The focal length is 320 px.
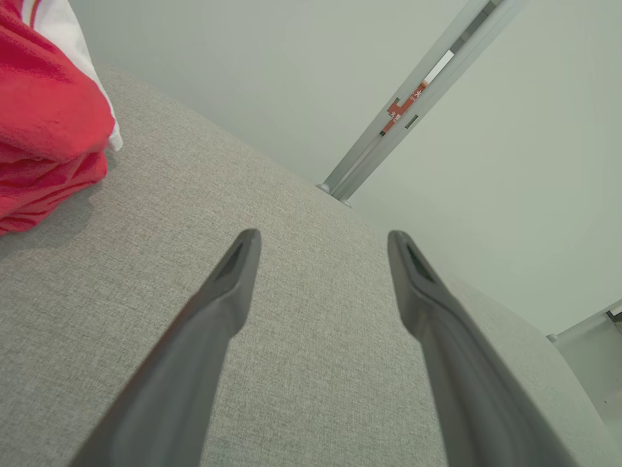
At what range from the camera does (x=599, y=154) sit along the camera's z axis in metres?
0.701

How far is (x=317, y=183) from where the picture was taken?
79.9 centimetres

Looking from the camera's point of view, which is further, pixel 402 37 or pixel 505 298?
pixel 505 298

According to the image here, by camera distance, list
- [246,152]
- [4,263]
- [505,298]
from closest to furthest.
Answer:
[4,263]
[246,152]
[505,298]

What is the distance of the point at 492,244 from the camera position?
87.0 centimetres

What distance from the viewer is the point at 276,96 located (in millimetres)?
676

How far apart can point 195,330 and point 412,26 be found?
27.44 inches

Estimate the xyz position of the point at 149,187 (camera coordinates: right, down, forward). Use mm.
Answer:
(-137, -39, 267)

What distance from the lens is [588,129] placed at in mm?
669

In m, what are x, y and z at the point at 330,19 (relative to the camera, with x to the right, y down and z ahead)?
(0.036, -0.409, 0.585)

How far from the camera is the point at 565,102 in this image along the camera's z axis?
2.097 ft

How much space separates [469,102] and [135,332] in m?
0.723

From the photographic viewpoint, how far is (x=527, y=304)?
1.009m

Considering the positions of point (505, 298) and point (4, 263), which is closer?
point (4, 263)

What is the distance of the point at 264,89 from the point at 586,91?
67.6cm

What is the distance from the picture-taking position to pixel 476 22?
1.893ft

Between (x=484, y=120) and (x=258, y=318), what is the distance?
675 millimetres

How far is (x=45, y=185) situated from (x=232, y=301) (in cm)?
17.1

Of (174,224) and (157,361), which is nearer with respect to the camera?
(157,361)

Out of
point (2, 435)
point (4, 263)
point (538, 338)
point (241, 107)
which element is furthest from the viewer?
point (241, 107)

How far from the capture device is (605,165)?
0.714 metres

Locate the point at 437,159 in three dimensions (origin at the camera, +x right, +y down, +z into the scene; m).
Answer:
(0.297, -0.173, 0.735)

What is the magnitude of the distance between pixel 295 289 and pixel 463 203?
0.665 metres
